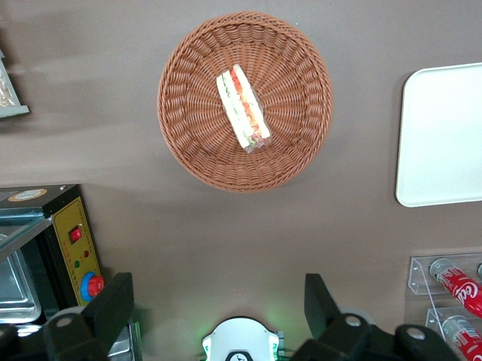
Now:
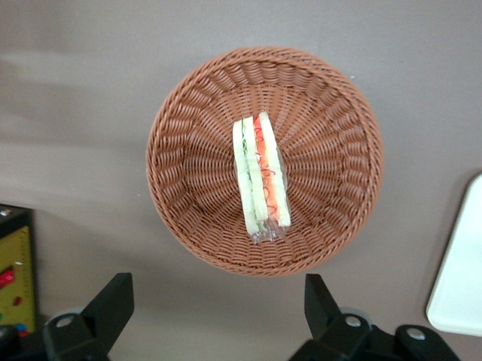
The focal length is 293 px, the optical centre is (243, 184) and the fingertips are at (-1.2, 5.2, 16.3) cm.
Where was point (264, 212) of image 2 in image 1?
[250, 131]
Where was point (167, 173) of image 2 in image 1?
[176, 128]
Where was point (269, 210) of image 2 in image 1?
[253, 129]
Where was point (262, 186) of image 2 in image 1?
[245, 114]
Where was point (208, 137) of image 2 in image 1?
[199, 94]
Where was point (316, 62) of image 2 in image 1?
[264, 17]
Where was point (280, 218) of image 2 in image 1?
[262, 132]
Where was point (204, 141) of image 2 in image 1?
[197, 98]
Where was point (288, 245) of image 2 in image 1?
[277, 164]
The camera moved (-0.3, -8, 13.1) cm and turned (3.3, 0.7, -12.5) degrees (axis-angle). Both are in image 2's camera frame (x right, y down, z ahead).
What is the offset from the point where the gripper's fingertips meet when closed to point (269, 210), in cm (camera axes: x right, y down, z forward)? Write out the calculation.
Match in image 1: (253, 129)
Lens distortion: small
Without the rotation = (253, 129) rotated by (-3.3, -0.7, 12.5) degrees = (259, 149)
Parallax in y = 149 - 210 = -61 px
Pixels from centre = 149 - 184 = -35 px
Depth = (focal length * move down - pixels from centre * move ahead) / parallax = (293 * (-8) - (-35) * 13.1) / (-61) = (-2344 - (-458.5)) / (-61) = -1885.5 / (-61) = 30.9 cm
Right of the camera = (x - centre x) * depth / focal length = (269 - 243) * 30.9 / 293 = 2.7 cm
Down from the camera = (y - centre y) * depth / focal length = (210 - 184) * 30.9 / 293 = 2.7 cm
From the fingertips = (right, down, depth) - fingertips = (2.7, 2.7, 30.9) - (-1.2, 5.2, 16.3) = (3.9, -2.5, 14.6) cm
Between the fingers? no
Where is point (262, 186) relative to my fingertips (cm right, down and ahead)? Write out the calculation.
Match in image 1: (245, 114)
Lens distortion: small
Without the rotation = (245, 114) rotated by (-3.3, -0.7, 12.5) degrees = (255, 133)
Parallax in y = 133 - 186 = -53 px
Pixels from centre = 133 - 184 = -51 px
Depth = (focal length * move down - pixels from centre * move ahead) / parallax = (293 * (-8) - (-51) * 13.1) / (-53) = (-2344 - (-668.1)) / (-53) = -1675.9 / (-53) = 31.6 cm
Right of the camera = (x - centre x) * depth / focal length = (262 - 243) * 31.6 / 293 = 2.0 cm
Down from the camera = (y - centre y) * depth / focal length = (186 - 184) * 31.6 / 293 = 0.2 cm
From the fingertips = (right, down, depth) - fingertips = (2.0, 0.2, 31.6) - (-1.2, 5.2, 16.3) = (3.2, -5.0, 15.3) cm
Between the fingers? no
